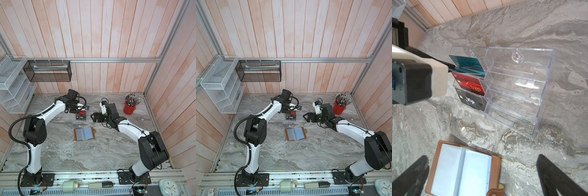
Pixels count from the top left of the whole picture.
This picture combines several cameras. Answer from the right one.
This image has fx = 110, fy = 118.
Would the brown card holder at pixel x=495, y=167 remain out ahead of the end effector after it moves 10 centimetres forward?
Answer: no
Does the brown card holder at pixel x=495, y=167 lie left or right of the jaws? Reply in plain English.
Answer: To bring the tool in line with the brown card holder at pixel x=495, y=167, nudge it right.
